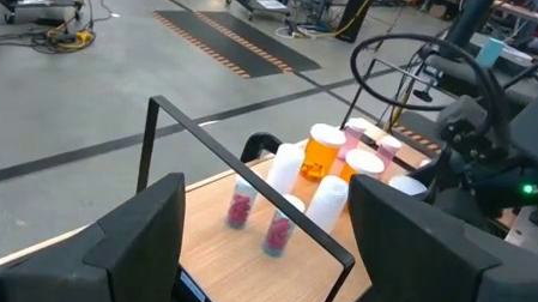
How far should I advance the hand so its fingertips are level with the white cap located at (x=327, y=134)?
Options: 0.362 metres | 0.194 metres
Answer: 0.362 metres
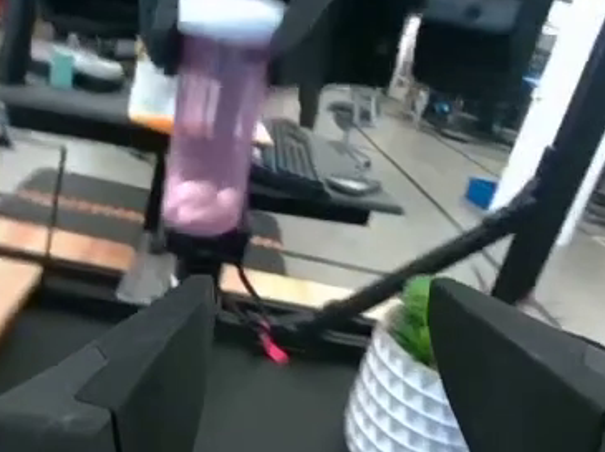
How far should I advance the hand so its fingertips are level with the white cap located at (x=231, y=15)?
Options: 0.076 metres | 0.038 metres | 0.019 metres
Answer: 0.038 metres
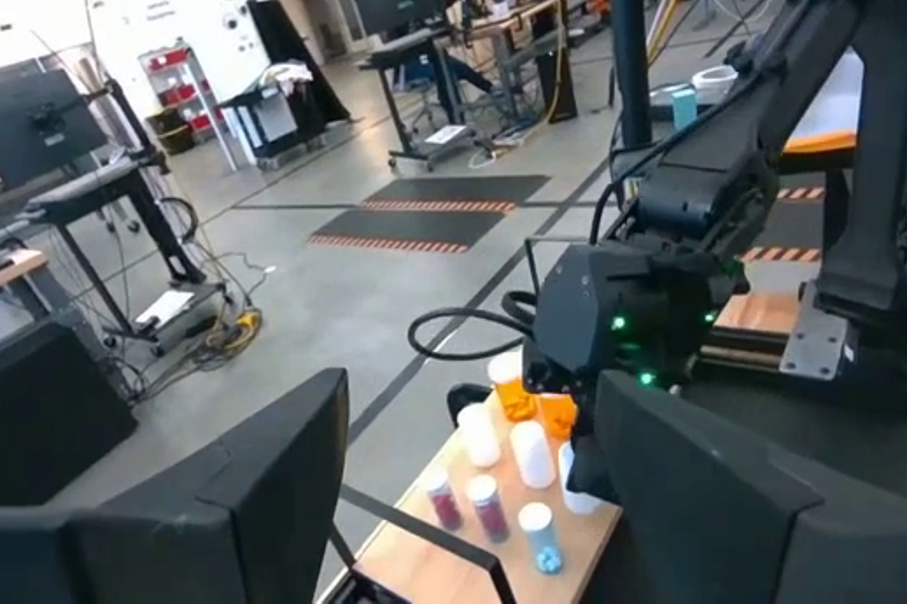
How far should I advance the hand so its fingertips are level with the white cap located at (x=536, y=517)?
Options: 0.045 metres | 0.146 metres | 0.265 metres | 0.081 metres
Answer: 0.265 metres
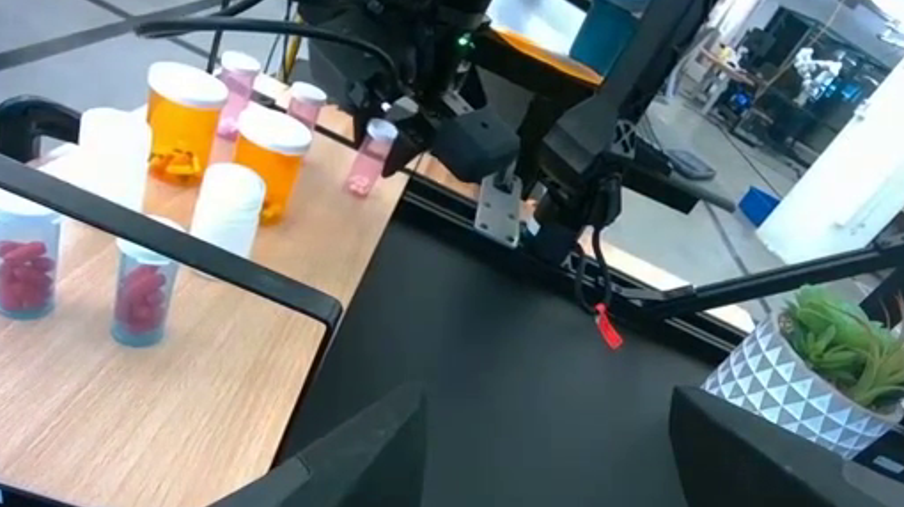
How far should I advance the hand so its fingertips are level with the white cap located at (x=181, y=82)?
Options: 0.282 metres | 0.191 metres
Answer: 0.282 metres
